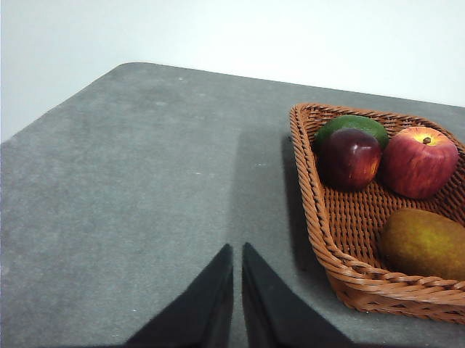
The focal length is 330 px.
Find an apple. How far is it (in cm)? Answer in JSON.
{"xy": [420, 157], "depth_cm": 32.8}
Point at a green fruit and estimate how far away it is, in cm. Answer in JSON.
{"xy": [422, 243], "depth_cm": 24.7}
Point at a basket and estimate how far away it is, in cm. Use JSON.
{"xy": [346, 221], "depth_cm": 32.4}
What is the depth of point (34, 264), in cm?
24.3
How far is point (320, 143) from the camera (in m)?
0.407
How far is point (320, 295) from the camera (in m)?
0.249
